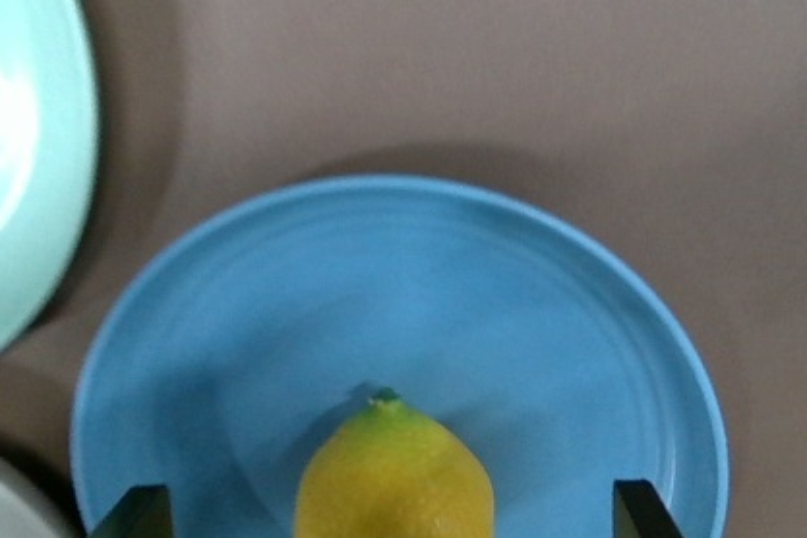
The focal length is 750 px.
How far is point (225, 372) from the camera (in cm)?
23.5
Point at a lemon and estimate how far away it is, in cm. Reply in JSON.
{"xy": [393, 527], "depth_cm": 19.0}
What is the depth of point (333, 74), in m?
0.216
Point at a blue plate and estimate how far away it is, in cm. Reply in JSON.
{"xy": [333, 289], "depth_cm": 22.4}
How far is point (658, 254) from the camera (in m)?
0.226
